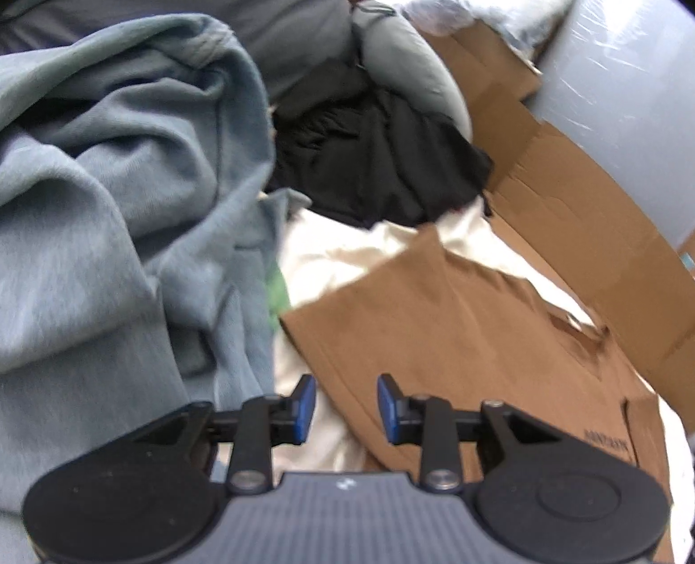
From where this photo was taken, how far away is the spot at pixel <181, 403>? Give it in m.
0.137 m
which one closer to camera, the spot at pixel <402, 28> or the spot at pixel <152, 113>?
The spot at pixel <152, 113>
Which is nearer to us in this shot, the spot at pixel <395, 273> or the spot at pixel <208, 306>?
The spot at pixel <208, 306>
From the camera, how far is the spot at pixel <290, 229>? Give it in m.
0.259 m
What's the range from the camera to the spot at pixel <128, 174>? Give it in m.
0.116 m
